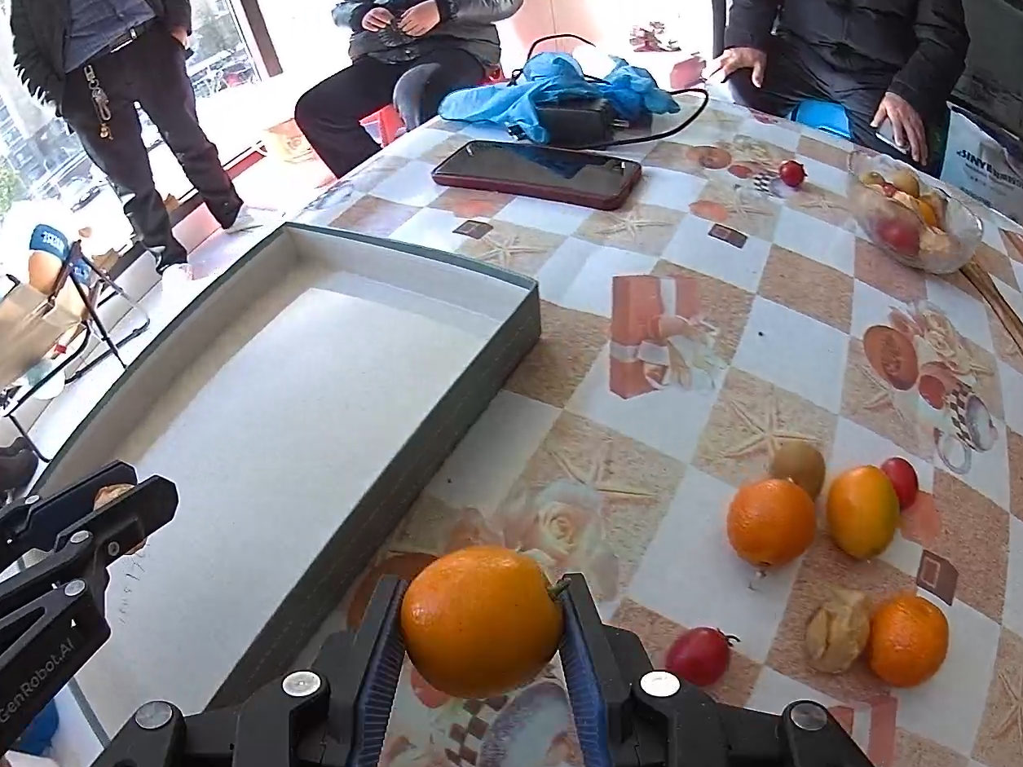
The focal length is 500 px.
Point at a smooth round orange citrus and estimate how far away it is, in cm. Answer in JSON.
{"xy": [482, 621], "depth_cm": 9.6}
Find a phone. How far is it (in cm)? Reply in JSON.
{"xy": [564, 176], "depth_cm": 33.5}
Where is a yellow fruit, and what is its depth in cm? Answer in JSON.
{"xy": [863, 511], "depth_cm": 15.4}
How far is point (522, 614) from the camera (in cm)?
9.8
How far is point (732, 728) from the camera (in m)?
0.067
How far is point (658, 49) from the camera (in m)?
0.854
